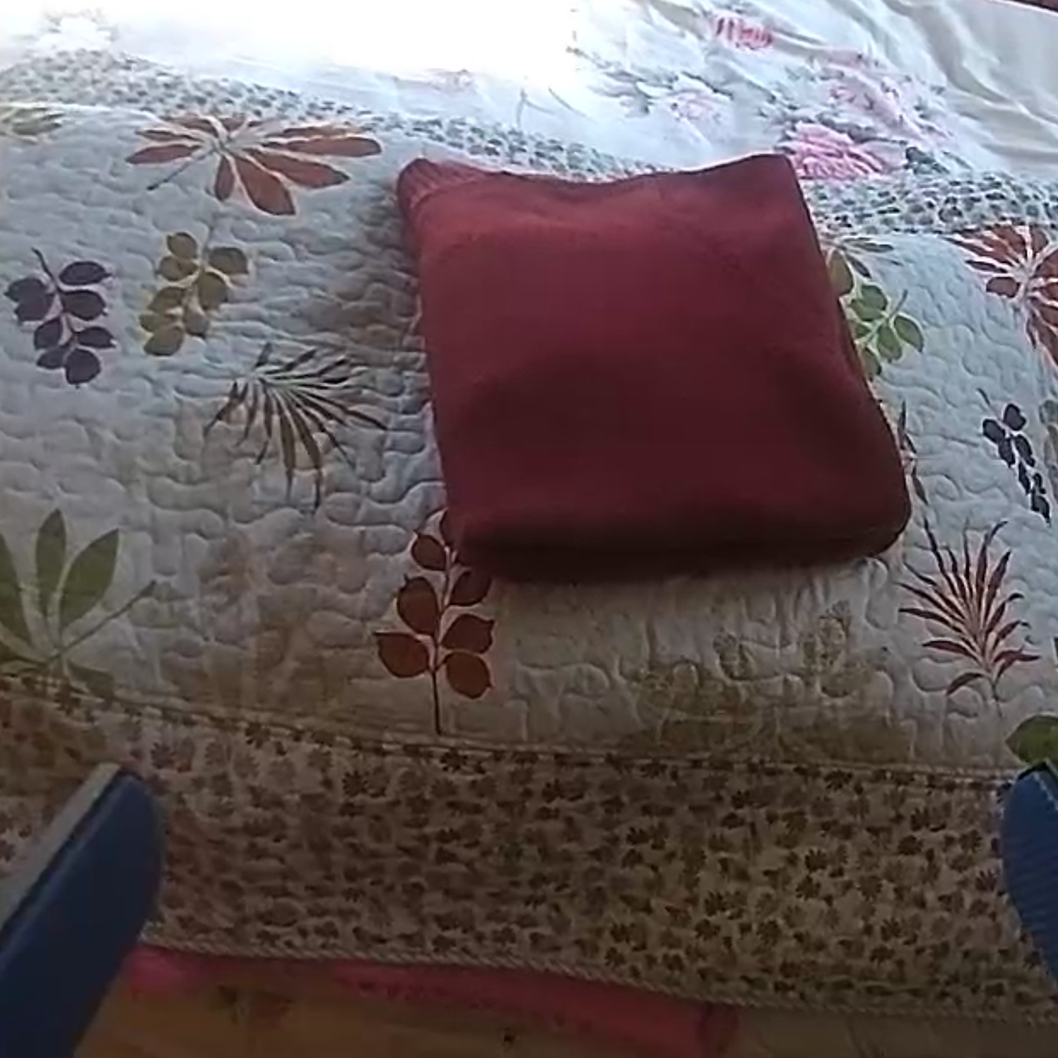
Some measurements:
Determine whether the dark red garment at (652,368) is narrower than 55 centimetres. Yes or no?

yes

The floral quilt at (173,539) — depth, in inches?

20.4

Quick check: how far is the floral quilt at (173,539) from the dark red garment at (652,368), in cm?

26.3

